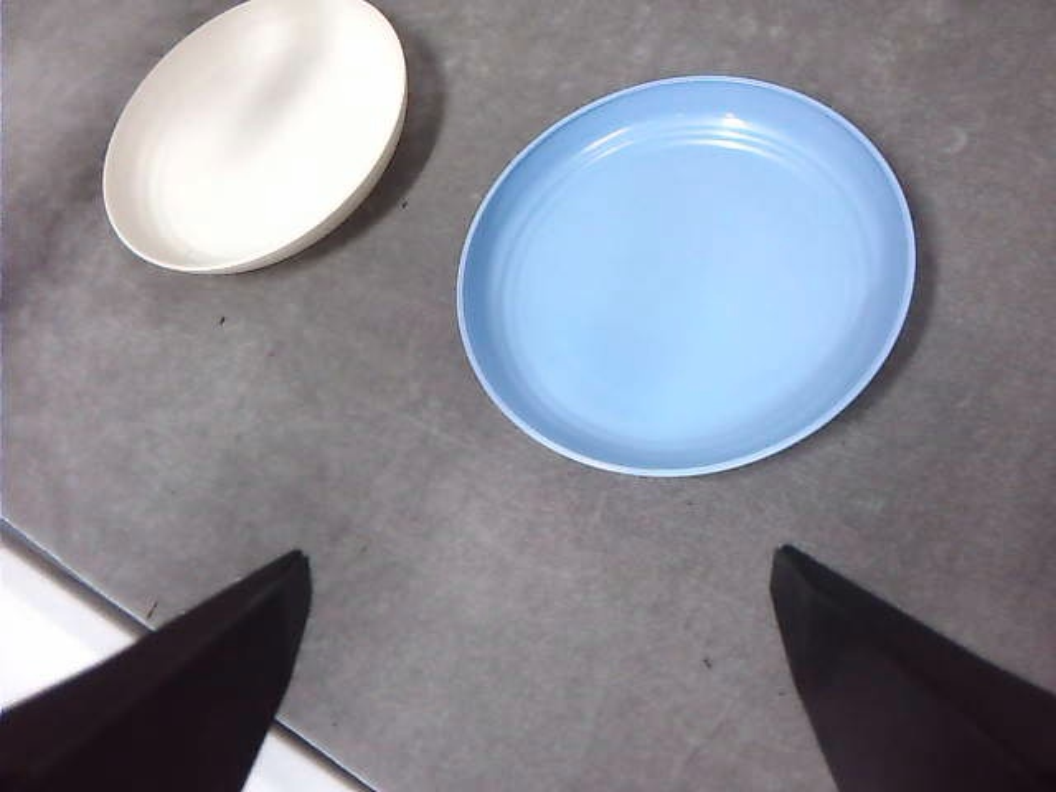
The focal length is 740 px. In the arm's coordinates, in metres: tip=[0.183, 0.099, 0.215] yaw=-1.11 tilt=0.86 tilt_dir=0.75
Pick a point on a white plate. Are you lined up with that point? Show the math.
White plate: at (256, 132)
Going straight down, the gripper lands at: (697, 674)
Error right in the picture ≈ -0.239 m
Error up in the picture ≈ 0.319 m
Picture right, in the arm's axes = (cos(yaw), sin(yaw)) = (cos(-1.11), sin(-1.11)) = (0.445, -0.896)
Picture up, in the arm's axes = (-sin(yaw), cos(yaw)) = (0.896, 0.445)
Move = error right · picture right + error up · picture up = -0.239 · (0.445, -0.896) + 0.319 · (0.896, 0.445) = (0.179, 0.356) m
New position = tip + move = (0.183, 0.099) + (0.179, 0.356) = (0.362, 0.455) m
Distance to move = √(0.179² + 0.356²) = 0.398 m
Lined up (within 0.02 m)? 0.398 ≥ 0.02, so no
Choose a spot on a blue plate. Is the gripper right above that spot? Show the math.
Blue plate: at (685, 273)
Going straight down, the gripper lands at: (697, 674)
Error right in the picture ≈ 0.012 m
Error up in the picture ≈ 0.176 m
Picture right, in the arm's axes = (cos(yaw), sin(yaw)) = (cos(-1.11), sin(-1.11)) = (0.445, -0.896)
Picture up, in the arm's axes = (-sin(yaw), cos(yaw)) = (0.896, 0.445)
Move = error right · picture right + error up · picture up = 0.012 · (0.445, -0.896) + 0.176 · (0.896, 0.445) = (0.163, 0.068) m
New position = tip + move = (0.183, 0.099) + (0.163, 0.068) = (0.346, 0.167) m
Distance to move = √(0.163² + 0.068²) = 0.177 m
Lined up (within 0.02 m)? 0.177 ≥ 0.02, so no
